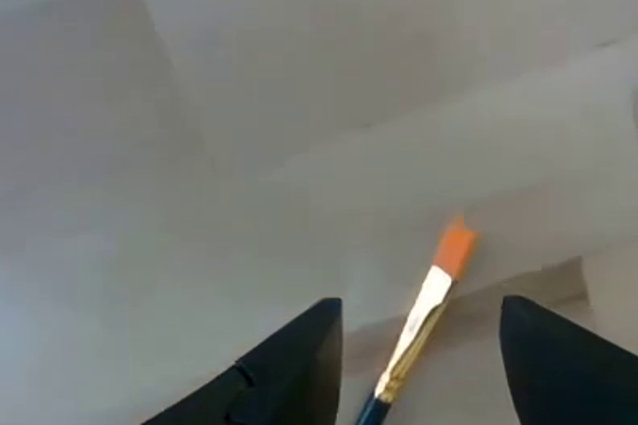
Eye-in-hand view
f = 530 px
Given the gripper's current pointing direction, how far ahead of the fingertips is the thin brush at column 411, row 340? 14 mm.
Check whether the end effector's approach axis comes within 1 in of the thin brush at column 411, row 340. Yes.
